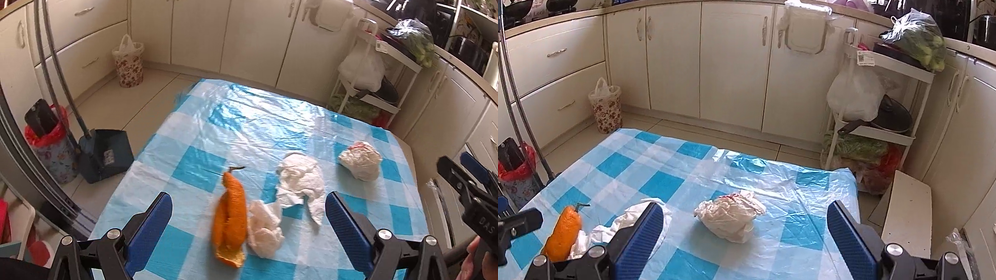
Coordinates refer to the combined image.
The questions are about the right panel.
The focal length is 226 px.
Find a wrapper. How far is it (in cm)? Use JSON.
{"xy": [729, 217], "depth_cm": 24.8}
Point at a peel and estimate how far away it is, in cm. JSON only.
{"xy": [564, 233], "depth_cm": 19.6}
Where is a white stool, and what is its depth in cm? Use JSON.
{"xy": [908, 211], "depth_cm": 51.4}
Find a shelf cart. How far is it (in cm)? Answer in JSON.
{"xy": [897, 66], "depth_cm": 61.0}
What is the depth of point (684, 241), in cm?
25.2
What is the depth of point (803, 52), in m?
0.851
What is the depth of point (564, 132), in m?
1.067
